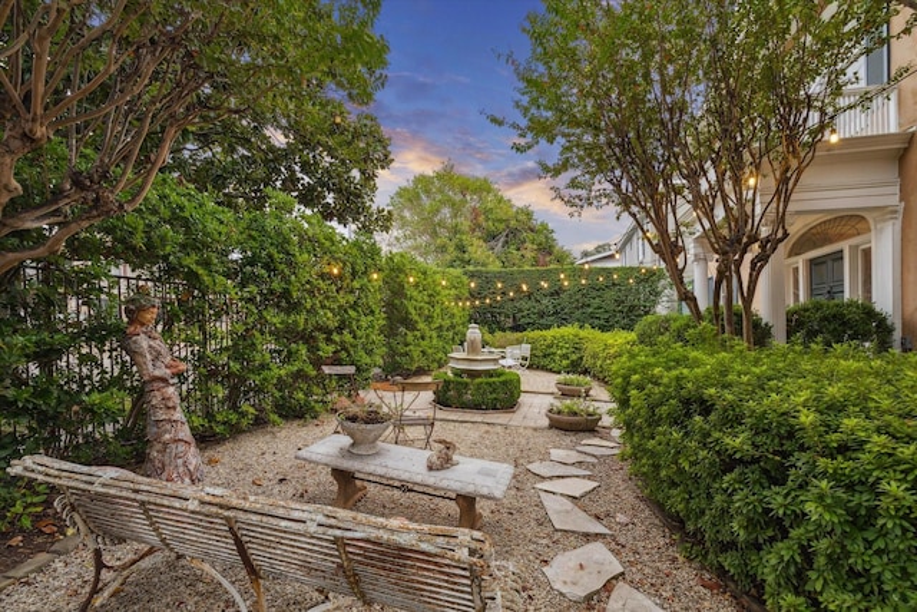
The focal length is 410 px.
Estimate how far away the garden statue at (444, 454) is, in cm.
314.5
